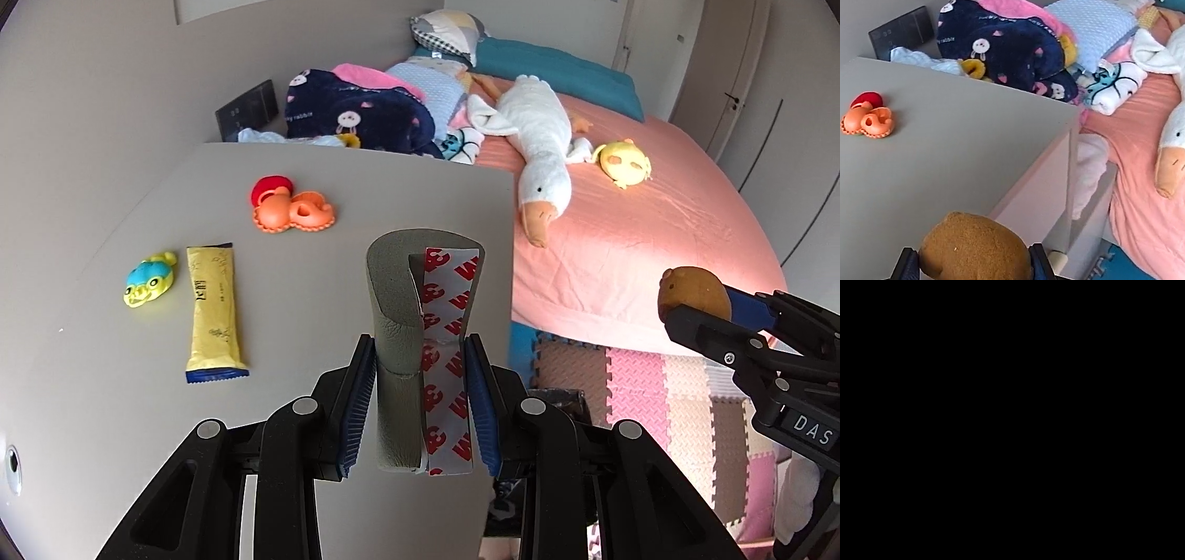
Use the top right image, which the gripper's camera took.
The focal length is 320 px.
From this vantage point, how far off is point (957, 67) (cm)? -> 55.3 cm
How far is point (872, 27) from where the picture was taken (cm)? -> 61.9 cm
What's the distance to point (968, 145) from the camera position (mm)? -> 338 mm
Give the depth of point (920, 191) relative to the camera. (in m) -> 0.293 m
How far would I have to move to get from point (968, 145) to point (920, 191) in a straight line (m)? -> 0.075 m
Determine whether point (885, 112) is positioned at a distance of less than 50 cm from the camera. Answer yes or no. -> yes
